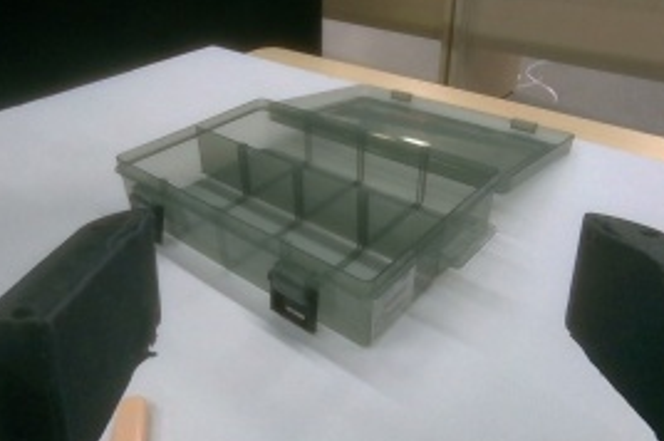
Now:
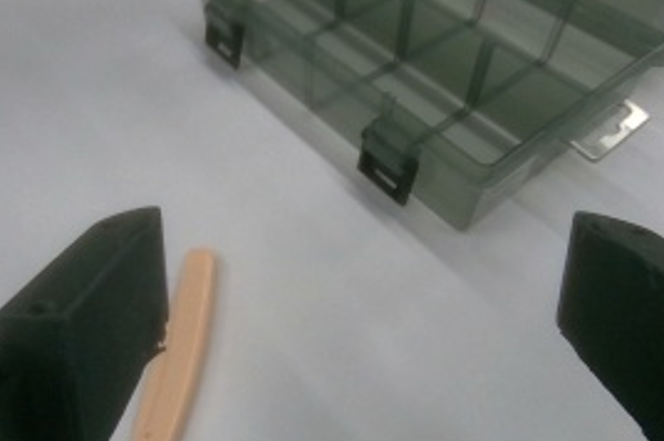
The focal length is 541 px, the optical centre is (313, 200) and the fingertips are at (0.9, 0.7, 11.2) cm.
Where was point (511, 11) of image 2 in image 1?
[385, 170]
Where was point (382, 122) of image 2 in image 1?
[283, 264]
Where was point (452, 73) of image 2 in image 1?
[342, 222]
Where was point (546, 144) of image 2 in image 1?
[419, 261]
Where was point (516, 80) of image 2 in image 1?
[398, 221]
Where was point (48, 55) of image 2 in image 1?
out of view
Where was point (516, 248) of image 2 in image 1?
[416, 354]
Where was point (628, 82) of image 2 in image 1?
[479, 207]
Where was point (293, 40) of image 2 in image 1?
[207, 213]
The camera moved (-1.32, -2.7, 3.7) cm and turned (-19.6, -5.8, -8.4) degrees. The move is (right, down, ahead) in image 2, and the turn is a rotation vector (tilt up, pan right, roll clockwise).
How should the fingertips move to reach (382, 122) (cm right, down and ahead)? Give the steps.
Same point in image 1: (283, 264)
Lens distortion: small
Corrected for the turn = (283, 264) rotated by (19.6, 5.8, 8.4) degrees = (343, 76)
Parallax in y = 76 - 122 = -46 px
Pixels from centre = 76 - 200 = -124 px
Depth = (focal length * move down - pixels from centre * move ahead) / parallax = (541 * (-2.7) - (-124) * 3.7) / (-46) = (-1460.7 - (-458.8)) / (-46) = -1001.9 / (-46) = 21.8 cm
Right of the camera = (x - centre x) * depth / focal length = (382 - 313) * 21.8 / 541 = 2.8 cm
Down from the camera = (y - centre y) * depth / focal length = (122 - 200) * 21.8 / 541 = -3.1 cm
Offset = (right, down, depth) - fingertips = (2.8, -3.1, 21.8) - (0.9, 0.7, 11.2) = (1.9, -3.8, 10.6) cm
Between the fingers? no
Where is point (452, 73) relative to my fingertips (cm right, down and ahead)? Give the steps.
Same point in image 1: (342, 222)
Lens distortion: small
Corrected for the turn = (342, 222) rotated by (19.6, 5.8, 8.4) degrees = (411, 40)
Parallax in x = 411 - 452 = -41 px
Pixels from centre = 411 - 313 = 98 px
Depth = (focal length * move right - pixels from centre * move ahead) / parallax = (541 * (-1.32) - 98 * 3.7) / (-41) = (-714.12 - 362.6) / (-41) = -1076.72 / (-41) = 26.3 cm
Right of the camera = (x - centre x) * depth / focal length = (452 - 313) * 26.3 / 541 = 6.8 cm
Down from the camera = (y - centre y) * depth / focal length = (73 - 200) * 26.3 / 541 = -6.2 cm
Offset = (right, down, depth) - fingertips = (6.8, -6.2, 26.3) - (0.9, 0.7, 11.2) = (5.9, -6.9, 15.1) cm
Between the fingers? no
